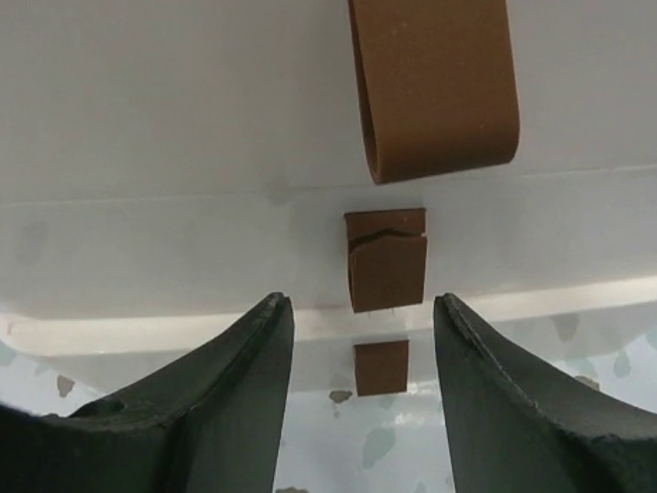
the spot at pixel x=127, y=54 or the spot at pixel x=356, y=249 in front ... The spot at pixel x=127, y=54
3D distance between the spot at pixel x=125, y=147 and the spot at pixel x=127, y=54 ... 25 mm
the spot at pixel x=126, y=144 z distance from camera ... 110 mm
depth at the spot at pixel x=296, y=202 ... 131 mm
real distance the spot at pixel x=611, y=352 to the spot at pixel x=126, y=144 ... 240 mm
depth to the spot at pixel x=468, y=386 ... 101 mm
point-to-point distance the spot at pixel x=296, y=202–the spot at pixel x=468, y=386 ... 57 mm
